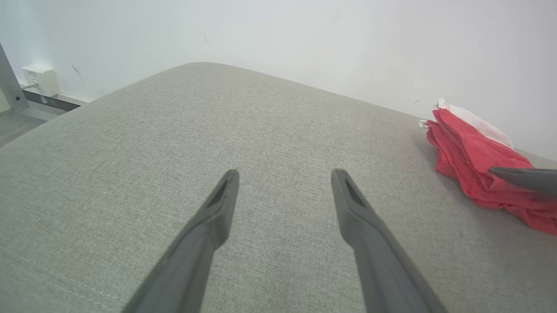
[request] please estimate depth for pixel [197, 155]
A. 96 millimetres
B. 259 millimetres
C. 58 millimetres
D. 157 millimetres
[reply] B
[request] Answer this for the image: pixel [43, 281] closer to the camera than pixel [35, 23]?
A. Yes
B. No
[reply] A
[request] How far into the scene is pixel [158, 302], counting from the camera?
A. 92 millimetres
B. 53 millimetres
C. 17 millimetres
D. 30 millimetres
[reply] B
